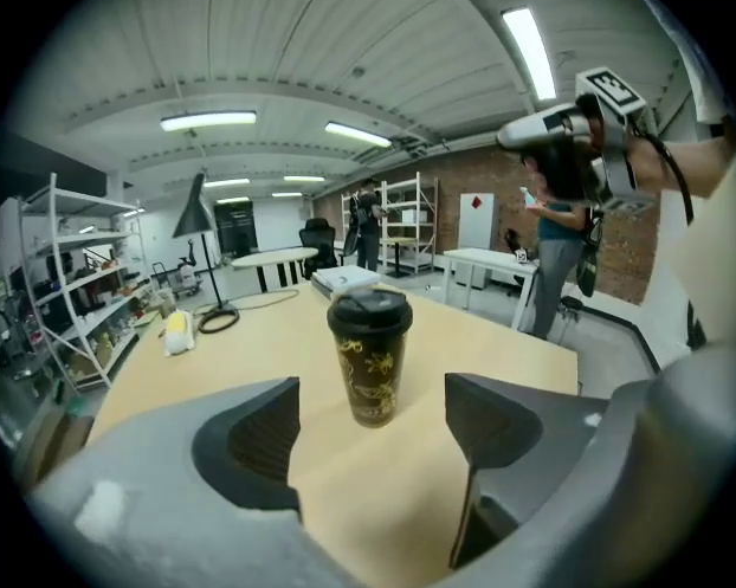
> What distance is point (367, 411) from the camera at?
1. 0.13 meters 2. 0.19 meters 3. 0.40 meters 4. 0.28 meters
2
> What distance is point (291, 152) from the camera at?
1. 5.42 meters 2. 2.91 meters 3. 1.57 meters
2
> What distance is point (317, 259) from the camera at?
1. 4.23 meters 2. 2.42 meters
2
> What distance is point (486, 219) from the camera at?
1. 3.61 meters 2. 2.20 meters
2
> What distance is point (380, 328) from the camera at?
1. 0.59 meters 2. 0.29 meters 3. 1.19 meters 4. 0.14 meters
4
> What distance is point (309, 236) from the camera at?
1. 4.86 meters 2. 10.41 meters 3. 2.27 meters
3
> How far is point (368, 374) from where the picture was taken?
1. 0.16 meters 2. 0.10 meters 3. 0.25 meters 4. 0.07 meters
1
